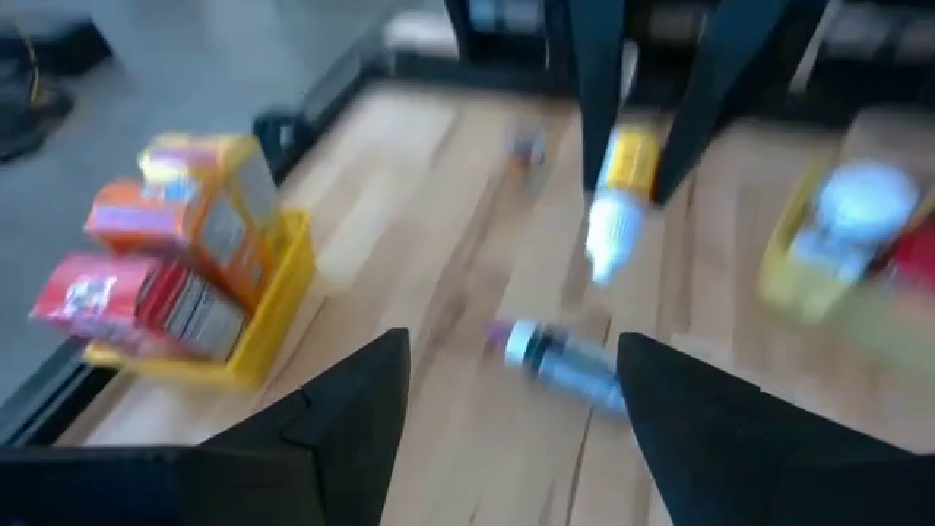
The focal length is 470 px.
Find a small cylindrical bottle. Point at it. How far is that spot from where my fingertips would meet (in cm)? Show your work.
Where the fingertips would meet: at (515, 350), depth ≈ 11.0 cm
Small cylindrical bottle: at (560, 357), depth ≈ 31.5 cm
Forward = object depth - fingertip depth = 31.5 - 11.0 = 20.5 cm
Right of the fingertips ≈ 4.9 cm
Down from the fingertips ≈ 4.1 cm
Total distance = √(forward² + right² + down²) = √(20.5² + 4.9² + 4.1²) = 21.5 cm
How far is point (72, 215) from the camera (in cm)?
182.4
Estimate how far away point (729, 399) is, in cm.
7.2
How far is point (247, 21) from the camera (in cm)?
284.4
